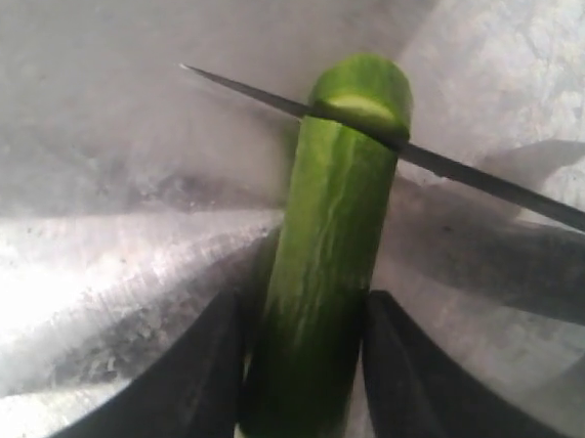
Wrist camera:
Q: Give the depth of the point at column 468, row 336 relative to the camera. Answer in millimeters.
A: About 141 mm from the camera.
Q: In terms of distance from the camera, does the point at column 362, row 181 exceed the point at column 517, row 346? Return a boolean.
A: False
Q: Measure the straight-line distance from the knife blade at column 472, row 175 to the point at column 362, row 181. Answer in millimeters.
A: My estimate is 47 mm.
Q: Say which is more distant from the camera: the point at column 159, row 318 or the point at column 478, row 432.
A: The point at column 159, row 318 is farther.
